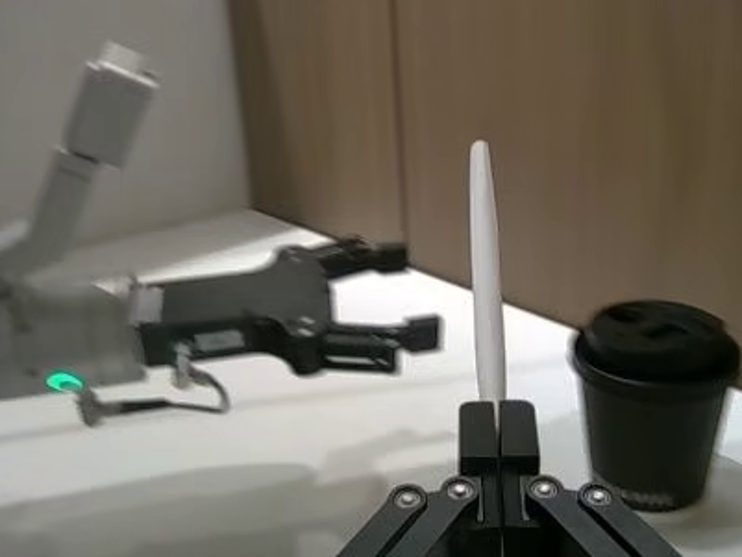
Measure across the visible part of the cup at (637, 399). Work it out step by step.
Actual size ≈ 7.5 cm
Edges: (579, 382), (720, 423)
Size in the image = sqrt((720 - 579)^2 + (423 - 382)^2) = 147 px
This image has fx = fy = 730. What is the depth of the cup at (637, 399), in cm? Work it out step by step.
Distance = focal length * actual size / size in the image = 730 * 7.5 / 147 = 37.2 cm
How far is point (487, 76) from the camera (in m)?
0.598
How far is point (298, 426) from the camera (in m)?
0.463
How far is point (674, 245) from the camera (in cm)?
51.8
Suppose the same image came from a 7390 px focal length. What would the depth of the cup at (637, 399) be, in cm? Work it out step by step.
Distance = focal length * actual size / size in the image = 7390 * 7.5 / 147 = 377.0 cm
